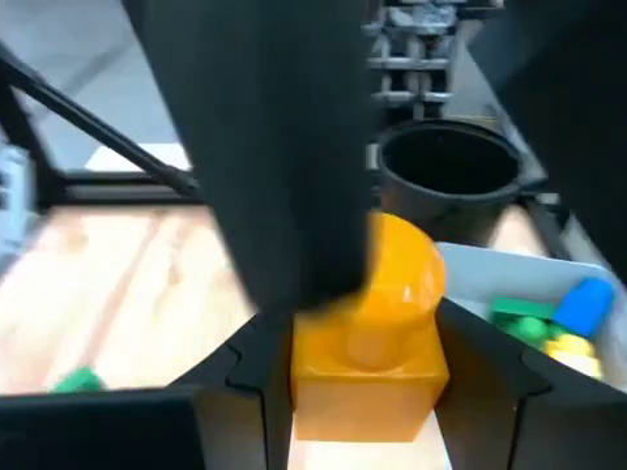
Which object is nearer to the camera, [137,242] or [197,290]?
[197,290]

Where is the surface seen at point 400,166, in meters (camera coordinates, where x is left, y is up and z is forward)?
(-0.114, 0.090, 0.552)

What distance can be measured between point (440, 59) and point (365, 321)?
7.266ft

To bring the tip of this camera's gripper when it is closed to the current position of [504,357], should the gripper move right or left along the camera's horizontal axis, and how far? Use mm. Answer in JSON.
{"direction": "right", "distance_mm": 19}

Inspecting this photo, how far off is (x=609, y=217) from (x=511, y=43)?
0.040 metres

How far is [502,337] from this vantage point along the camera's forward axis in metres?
0.076

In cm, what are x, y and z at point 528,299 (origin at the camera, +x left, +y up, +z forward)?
(-23.8, -7.2, 46.1)

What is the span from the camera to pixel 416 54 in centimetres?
202.7

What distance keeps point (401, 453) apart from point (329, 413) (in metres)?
0.333

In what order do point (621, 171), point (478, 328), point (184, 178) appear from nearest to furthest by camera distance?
point (621, 171), point (478, 328), point (184, 178)

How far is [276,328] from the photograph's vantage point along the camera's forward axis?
81 mm

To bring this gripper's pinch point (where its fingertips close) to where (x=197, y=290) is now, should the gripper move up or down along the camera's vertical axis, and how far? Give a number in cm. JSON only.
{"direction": "down", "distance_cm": 5.0}

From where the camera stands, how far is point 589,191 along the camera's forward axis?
0.063m

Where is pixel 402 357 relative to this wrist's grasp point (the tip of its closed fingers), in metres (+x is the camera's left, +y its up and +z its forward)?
(-0.005, -0.004, -0.030)

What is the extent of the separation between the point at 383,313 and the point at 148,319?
479 mm

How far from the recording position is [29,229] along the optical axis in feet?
2.037

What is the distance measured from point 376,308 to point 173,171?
0.610 m

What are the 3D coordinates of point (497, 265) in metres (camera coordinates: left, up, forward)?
(-0.196, -0.033, 0.447)

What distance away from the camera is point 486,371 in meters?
0.068

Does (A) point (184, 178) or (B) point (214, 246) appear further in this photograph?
(A) point (184, 178)

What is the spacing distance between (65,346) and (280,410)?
490mm

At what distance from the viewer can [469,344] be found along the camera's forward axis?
74 mm

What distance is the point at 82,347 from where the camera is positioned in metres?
0.468

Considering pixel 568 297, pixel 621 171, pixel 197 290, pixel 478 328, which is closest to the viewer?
pixel 621 171

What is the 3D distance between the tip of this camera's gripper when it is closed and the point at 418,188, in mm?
348

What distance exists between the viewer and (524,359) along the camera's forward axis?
0.067 metres
